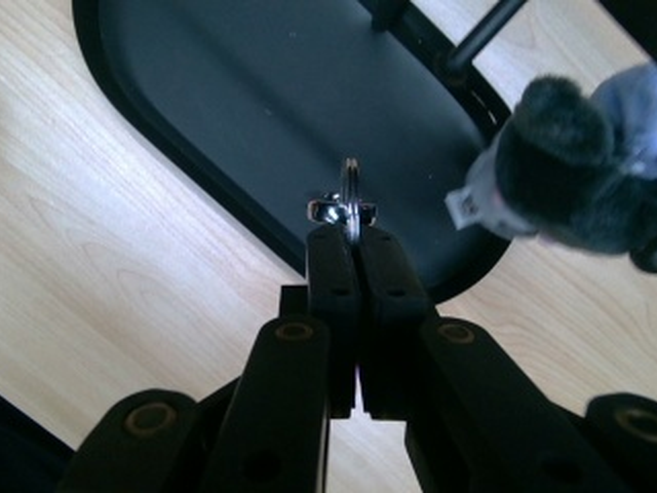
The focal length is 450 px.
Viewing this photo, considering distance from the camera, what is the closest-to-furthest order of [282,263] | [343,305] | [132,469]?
[132,469], [343,305], [282,263]

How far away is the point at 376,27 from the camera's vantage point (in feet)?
0.880

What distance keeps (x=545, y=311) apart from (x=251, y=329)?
0.203m

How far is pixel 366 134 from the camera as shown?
0.283 meters

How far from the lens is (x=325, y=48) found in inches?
10.69

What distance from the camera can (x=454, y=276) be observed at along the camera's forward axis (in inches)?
11.94

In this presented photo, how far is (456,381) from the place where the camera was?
62 millimetres

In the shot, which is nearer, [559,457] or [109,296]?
[559,457]

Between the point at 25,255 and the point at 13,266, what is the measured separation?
0.041ft

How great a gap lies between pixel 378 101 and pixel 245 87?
0.084 m

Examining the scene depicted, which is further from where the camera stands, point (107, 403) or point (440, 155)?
point (107, 403)

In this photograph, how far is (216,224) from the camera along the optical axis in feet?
0.973

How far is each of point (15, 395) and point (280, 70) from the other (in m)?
0.304

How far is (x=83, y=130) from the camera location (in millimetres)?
283

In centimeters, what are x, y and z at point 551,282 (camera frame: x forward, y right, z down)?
(30.7, 15.1, 2.4)

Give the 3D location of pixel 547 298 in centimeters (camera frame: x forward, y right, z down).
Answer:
(30.9, 14.9, 3.6)

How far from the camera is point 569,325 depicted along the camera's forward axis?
314 millimetres

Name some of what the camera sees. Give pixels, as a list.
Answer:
- grey plush charm (586, 171)
- small metal key ring (350, 198)
